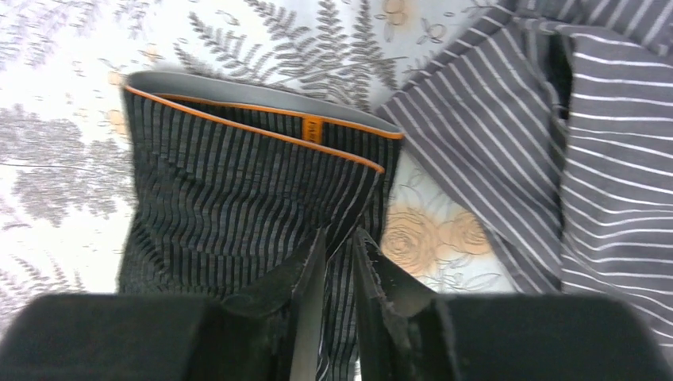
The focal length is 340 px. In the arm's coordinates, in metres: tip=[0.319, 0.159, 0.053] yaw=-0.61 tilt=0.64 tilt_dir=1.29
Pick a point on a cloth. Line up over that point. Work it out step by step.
Cloth: pixel (533, 111)
Spot straight below the gripper: (353, 212)
Offset right in the image ≈ 0.084 m
Offset up in the image ≈ 0.051 m
Image right, in the arm's axes = (cos(yaw), sin(yaw)) = (cos(-0.61), sin(-0.61)) = (0.820, -0.573)
Image up, in the arm's axes = (-sin(yaw), cos(yaw)) = (0.573, 0.820)
Move = offset right × image right + offset up × image up = 0.084 × (0.820, -0.573) + 0.051 × (0.573, 0.820) = (0.098, -0.006) m
New position = tip + move = (0.319, 0.159) + (0.098, -0.006) = (0.417, 0.153) m
Length of the move = √(0.098² + (-0.006)²) = 0.098 m
Lined up before moving (within 0.02 m)? 0.098 ≥ 0.02, so no
